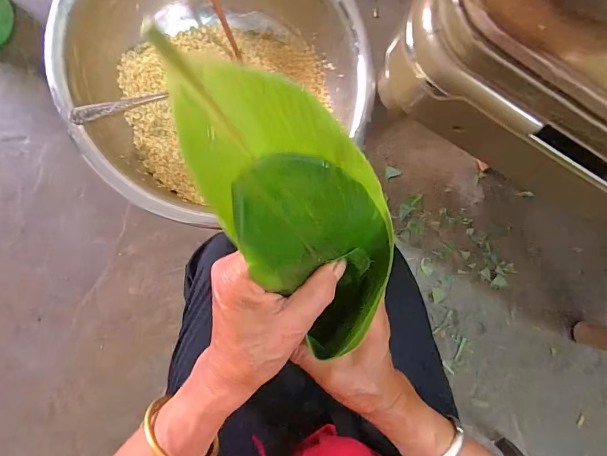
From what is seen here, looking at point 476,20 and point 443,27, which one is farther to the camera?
point 443,27

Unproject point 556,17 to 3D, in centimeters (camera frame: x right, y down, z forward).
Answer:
(16.8, -14.0, 24.5)

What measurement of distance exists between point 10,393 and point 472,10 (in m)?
1.219

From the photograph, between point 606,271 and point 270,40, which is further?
point 606,271

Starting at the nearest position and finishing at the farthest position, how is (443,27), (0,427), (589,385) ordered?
(443,27), (0,427), (589,385)

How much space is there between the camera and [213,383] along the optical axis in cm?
23.7

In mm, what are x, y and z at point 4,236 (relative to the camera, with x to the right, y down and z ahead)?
(-740, 21, 916)

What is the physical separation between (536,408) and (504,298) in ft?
1.131

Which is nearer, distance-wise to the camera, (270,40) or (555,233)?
(270,40)

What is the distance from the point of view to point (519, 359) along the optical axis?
1074 mm

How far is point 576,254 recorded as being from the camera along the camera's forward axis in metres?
1.129

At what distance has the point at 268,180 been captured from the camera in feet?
0.506

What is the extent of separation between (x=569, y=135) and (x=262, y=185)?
290 millimetres

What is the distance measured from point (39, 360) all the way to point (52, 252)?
27.4cm

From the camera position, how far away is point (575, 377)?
107.1 centimetres

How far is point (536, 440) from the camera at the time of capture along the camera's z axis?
1109 mm

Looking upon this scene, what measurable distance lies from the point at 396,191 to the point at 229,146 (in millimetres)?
960

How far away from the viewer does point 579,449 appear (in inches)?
43.54

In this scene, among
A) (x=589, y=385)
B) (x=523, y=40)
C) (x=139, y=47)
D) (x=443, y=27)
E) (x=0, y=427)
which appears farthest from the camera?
(x=589, y=385)

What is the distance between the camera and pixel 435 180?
1.016 m

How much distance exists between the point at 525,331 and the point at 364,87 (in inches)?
38.46

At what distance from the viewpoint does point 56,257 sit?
939mm

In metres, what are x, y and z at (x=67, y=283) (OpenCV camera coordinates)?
(-0.600, 0.140, 0.939)
